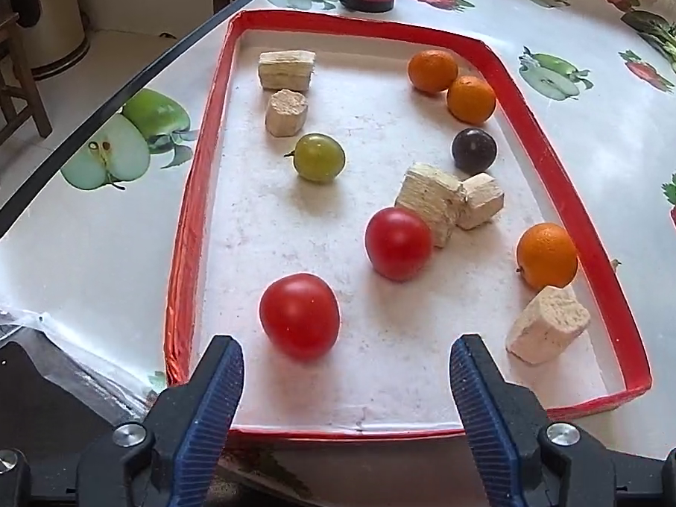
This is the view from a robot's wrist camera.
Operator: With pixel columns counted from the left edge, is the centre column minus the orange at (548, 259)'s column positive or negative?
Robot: negative
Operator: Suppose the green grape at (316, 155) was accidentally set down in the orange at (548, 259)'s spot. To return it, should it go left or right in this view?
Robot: left
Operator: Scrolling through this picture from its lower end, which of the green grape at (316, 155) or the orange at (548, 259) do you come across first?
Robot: the orange
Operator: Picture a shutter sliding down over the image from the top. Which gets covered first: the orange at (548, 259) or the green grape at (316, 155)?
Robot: the green grape
